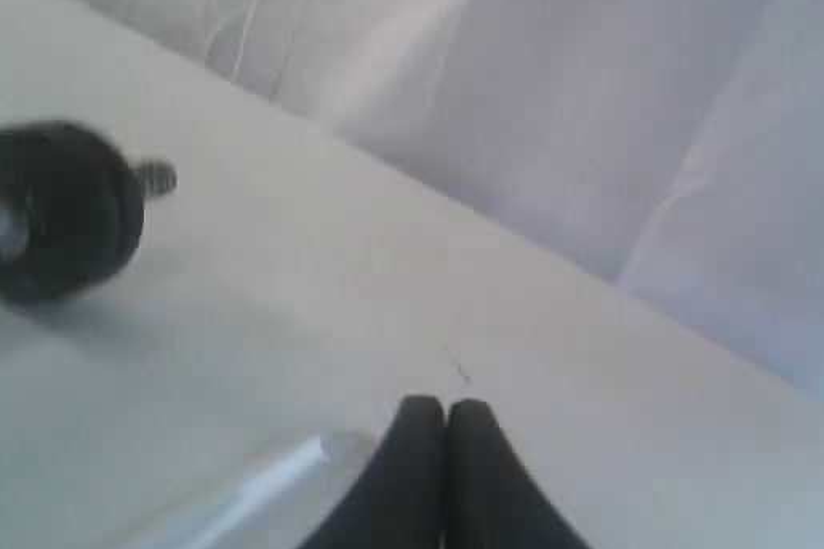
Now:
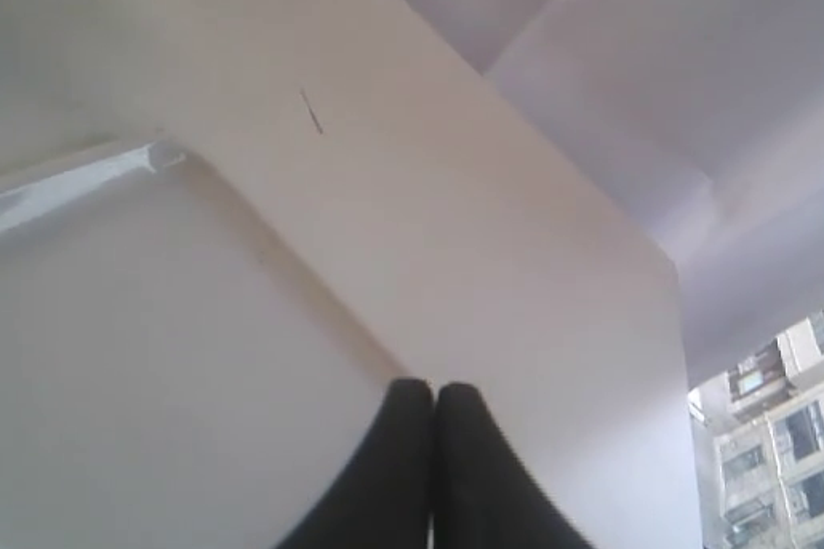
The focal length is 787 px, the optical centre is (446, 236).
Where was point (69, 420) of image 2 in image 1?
out of view
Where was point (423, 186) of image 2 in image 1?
[578, 413]
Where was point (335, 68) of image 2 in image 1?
[472, 316]
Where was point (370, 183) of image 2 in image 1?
[525, 422]
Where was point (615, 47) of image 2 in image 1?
[737, 230]
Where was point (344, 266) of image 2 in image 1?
hidden
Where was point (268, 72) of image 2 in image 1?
[412, 338]
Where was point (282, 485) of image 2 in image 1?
out of view
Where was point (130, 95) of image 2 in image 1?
[298, 393]
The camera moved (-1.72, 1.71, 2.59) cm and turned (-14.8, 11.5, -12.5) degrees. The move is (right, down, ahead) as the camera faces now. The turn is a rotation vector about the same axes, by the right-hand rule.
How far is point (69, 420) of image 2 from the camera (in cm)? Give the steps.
In image 1: out of view, so can't triangulate
Estimated depth ≈ 27.1 cm
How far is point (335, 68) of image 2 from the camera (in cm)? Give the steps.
In image 1: (472, 316)
Lens distortion: small
With the camera's turn undone = (472, 316) rotated by (14.8, -11.5, 12.5) degrees = (317, 98)
Parallax in y = 98 − 68 = 30 px
Pixels from centre = 98 − 236 = -138 px
Depth = (focal length × move down − pixels from centre × move ahead) / parallax = (787 × 1.71 − (-138) × 2.59) / 30 = (1345.77 − (-357.42)) / 30 = 1703.19 / 30 = 56.8 cm
